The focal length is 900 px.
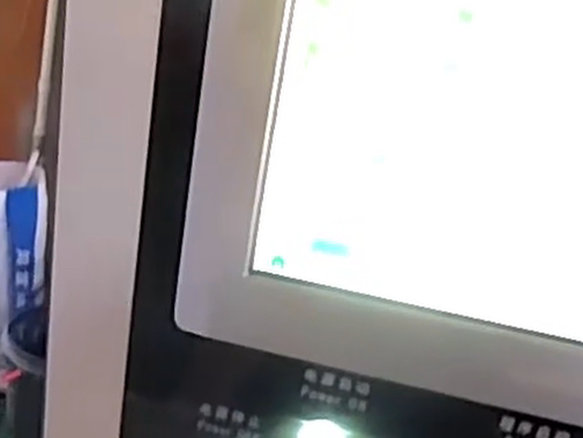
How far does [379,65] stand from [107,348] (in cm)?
22.6

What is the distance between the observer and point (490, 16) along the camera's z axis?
468mm

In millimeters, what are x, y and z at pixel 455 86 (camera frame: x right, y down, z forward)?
(78, -64, 483)

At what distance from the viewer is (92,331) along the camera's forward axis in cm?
54.2

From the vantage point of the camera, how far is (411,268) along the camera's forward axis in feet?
1.693

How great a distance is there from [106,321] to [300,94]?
6.99 inches

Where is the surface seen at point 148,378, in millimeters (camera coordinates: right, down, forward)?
(-167, 187, 1048)

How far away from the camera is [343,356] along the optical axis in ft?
1.738

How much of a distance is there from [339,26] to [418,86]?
0.163 ft

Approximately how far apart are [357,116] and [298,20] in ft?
0.190

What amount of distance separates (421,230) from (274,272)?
0.082m

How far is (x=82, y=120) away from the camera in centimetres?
51.1

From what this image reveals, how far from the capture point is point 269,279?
0.522 m

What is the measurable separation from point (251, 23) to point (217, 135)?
0.199 ft

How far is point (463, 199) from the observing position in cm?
50.2

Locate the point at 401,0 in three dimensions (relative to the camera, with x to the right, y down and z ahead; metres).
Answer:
(0.050, -0.103, 0.470)

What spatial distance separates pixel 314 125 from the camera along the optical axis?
0.494 metres

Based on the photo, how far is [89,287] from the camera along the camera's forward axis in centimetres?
53.5
